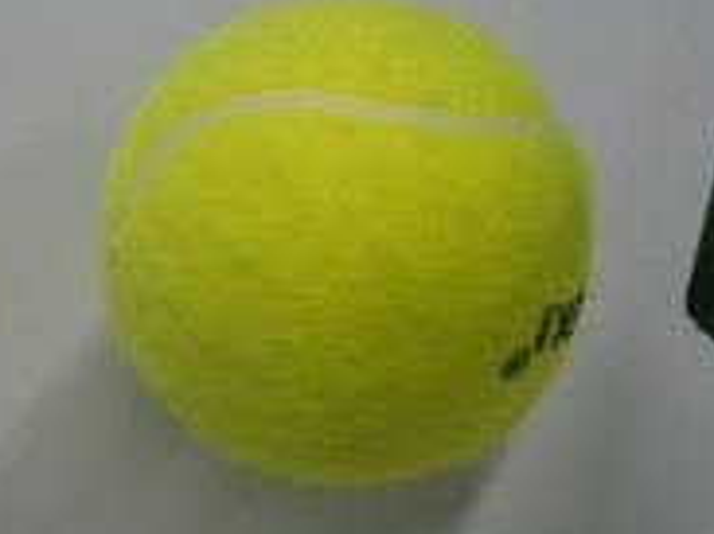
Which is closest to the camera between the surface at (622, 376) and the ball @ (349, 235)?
ball @ (349, 235)
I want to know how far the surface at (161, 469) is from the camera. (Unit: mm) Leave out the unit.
134
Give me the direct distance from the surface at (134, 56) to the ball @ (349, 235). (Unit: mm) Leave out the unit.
93
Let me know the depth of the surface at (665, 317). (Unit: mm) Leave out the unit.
163
